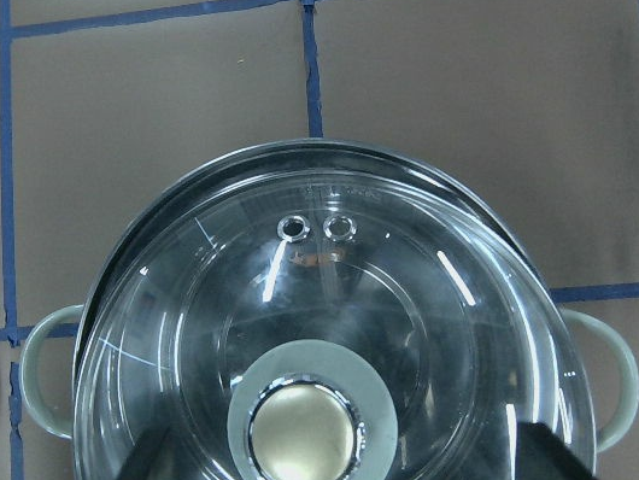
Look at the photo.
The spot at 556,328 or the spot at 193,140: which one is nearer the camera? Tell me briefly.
The spot at 556,328 is nearer.
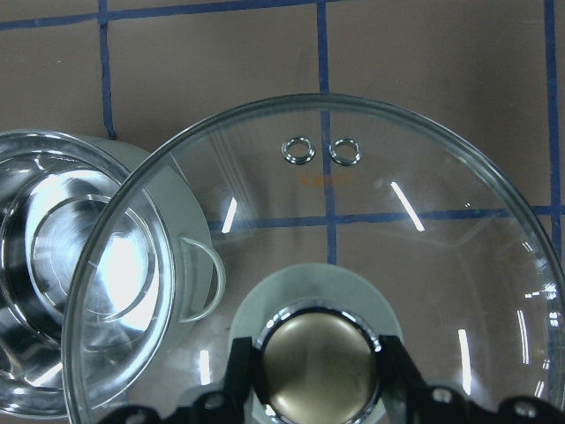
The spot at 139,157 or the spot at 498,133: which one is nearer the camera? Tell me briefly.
The spot at 139,157 is nearer.
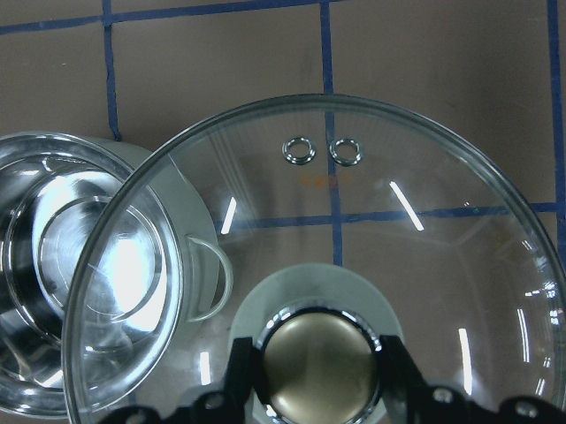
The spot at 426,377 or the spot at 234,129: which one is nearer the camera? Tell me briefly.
The spot at 234,129 is nearer.
